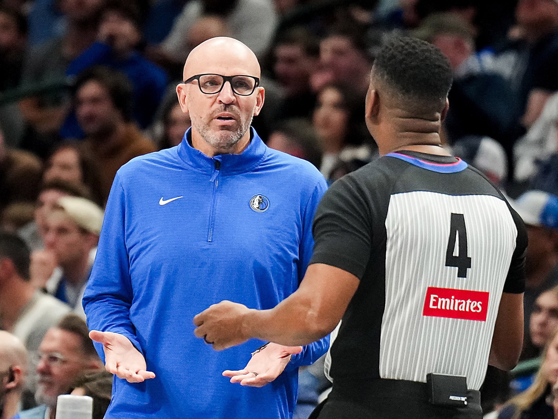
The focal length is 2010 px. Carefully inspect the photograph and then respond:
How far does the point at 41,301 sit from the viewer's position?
1307 cm

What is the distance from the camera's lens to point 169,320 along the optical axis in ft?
21.2

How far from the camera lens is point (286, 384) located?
6.68 m

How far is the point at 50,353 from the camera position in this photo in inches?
412

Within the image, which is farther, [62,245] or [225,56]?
[62,245]

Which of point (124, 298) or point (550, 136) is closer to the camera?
point (124, 298)

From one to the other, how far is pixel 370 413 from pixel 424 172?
2.41ft

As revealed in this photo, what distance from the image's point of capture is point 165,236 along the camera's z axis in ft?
21.5

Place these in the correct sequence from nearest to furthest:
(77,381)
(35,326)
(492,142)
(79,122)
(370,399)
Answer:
(370,399) < (77,381) < (35,326) < (492,142) < (79,122)

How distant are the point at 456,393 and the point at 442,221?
48 cm

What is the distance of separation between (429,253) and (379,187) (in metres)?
0.24

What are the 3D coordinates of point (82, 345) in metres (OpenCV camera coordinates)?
(-1.02, 0.71, 10.50)

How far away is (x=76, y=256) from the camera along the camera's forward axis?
1400cm

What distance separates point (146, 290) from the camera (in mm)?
6545

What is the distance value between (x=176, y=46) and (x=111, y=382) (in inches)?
467

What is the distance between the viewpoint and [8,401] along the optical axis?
10417 millimetres

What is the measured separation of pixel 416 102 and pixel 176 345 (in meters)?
1.16

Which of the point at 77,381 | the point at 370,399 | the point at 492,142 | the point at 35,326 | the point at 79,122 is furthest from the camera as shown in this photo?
the point at 79,122

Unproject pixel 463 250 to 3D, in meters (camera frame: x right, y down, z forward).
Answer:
(0.52, 0.12, 5.63)

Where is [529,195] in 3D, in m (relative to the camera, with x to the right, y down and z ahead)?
(1.62, -0.09, 13.03)

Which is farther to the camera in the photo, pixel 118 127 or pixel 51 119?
pixel 51 119

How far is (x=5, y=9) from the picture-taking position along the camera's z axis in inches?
871

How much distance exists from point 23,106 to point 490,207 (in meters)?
15.1
